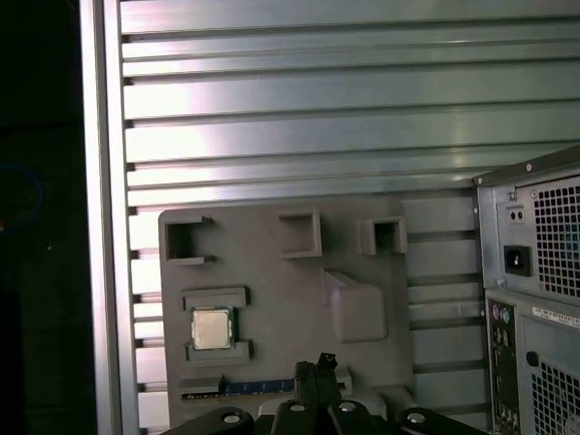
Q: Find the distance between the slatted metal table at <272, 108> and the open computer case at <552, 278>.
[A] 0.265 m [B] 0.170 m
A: A
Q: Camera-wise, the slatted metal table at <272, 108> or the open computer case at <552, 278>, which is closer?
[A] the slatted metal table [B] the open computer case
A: B
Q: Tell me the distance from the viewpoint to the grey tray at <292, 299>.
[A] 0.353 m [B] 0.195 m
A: A
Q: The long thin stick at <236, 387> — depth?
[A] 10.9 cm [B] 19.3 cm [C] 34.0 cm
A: C
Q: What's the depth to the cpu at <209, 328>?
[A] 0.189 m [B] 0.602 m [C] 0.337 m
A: C
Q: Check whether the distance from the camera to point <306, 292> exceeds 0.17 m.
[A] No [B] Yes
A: B
